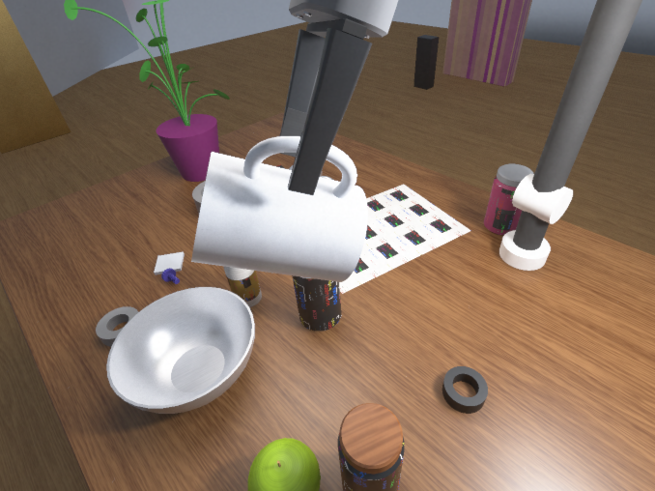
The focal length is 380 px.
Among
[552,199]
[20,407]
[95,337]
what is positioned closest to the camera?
[552,199]

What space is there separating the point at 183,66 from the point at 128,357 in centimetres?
62.9

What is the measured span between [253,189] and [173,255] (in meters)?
0.545

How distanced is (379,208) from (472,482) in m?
0.523

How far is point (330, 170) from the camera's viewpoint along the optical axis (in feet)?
3.107

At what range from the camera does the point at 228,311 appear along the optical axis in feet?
1.883

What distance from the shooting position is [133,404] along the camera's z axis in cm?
44.0

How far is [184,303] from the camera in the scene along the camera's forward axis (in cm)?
57.5

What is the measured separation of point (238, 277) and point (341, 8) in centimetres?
45.6

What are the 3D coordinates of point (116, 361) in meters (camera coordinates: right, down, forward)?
(-0.267, 0.147, 0.498)

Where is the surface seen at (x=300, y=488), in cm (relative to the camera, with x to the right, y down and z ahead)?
(-2.5, 23.3, 37.4)

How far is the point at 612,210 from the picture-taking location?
1734 mm

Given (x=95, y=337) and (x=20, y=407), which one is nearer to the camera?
(x=95, y=337)

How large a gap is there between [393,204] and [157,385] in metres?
0.549

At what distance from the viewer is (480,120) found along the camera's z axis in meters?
2.577

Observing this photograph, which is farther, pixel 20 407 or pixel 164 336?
pixel 20 407

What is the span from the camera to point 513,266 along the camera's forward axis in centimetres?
64.8

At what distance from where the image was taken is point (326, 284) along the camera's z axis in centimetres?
51.5

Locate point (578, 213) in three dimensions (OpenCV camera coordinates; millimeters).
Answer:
(1179, -153, 1735)

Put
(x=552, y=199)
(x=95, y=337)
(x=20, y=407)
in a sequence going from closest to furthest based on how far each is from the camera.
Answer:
(x=552, y=199) → (x=95, y=337) → (x=20, y=407)

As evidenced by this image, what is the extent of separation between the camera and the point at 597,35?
435 millimetres

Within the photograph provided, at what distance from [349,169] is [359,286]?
0.416 meters
